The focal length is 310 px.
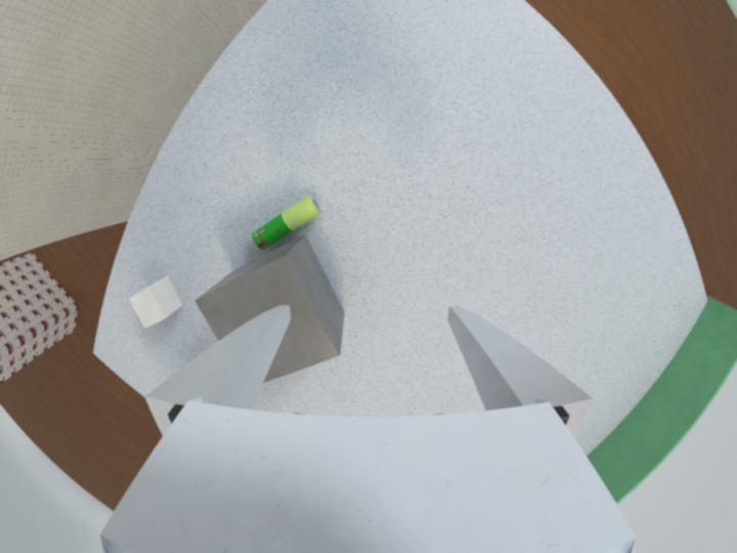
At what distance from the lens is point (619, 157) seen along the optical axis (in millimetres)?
284

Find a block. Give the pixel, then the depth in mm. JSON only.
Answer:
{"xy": [156, 302], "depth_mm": 281}

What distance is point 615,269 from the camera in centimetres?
32.9

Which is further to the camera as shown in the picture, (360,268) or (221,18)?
(221,18)

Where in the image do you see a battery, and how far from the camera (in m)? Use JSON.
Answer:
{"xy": [286, 222], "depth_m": 0.281}

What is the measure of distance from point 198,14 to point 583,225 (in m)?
0.781

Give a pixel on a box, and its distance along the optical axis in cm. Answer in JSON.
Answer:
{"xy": [273, 289], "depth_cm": 22.7}

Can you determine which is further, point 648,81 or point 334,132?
point 648,81

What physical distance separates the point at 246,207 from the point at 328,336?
16.1 cm

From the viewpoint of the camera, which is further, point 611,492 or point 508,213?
point 611,492

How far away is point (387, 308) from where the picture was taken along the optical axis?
0.333 metres

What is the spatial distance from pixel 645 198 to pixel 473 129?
0.285 m

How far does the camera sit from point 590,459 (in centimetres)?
43.8

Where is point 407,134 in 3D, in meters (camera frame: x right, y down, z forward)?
(0.039, -0.139, 0.279)

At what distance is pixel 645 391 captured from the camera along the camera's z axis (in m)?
0.410

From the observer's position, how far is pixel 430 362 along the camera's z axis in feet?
1.165

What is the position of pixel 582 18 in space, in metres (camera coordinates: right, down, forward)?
(1.094, -1.313, 0.898)

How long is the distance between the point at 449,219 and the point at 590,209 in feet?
0.622

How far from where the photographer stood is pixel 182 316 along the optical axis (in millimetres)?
329

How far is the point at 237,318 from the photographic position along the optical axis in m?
0.234
